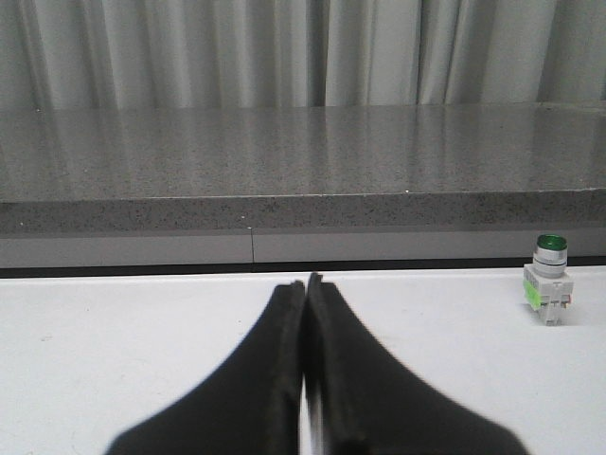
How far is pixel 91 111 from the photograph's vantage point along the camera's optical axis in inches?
43.55

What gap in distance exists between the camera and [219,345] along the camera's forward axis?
1.381ft

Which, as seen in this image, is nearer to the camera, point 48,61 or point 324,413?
point 324,413

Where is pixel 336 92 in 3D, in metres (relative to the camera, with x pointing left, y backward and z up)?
(-0.078, -1.112, 0.273)

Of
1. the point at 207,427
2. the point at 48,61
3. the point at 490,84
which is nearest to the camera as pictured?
the point at 207,427

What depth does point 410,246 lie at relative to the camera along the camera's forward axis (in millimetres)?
545

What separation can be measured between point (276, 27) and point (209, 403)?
111.7cm

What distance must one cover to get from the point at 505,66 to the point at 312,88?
1.563 ft

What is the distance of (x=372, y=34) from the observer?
3.499ft

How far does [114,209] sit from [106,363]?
177 mm

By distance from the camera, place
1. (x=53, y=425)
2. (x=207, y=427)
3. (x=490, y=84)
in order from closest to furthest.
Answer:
(x=207, y=427) → (x=53, y=425) → (x=490, y=84)

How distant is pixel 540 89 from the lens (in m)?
1.151

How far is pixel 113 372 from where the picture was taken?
390 mm

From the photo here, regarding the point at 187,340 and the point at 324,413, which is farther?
the point at 187,340

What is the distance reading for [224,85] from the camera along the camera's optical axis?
1.129m

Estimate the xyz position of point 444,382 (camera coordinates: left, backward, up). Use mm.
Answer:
(-112, -371, -139)

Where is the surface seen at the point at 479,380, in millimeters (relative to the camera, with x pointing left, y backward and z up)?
(-140, -372, -138)

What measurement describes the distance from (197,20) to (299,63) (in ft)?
0.828

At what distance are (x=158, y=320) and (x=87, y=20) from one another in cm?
90.1

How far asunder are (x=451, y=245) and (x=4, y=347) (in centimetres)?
46.4

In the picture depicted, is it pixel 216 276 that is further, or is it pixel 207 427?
pixel 216 276

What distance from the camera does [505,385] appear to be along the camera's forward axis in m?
0.367

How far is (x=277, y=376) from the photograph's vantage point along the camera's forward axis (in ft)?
0.249
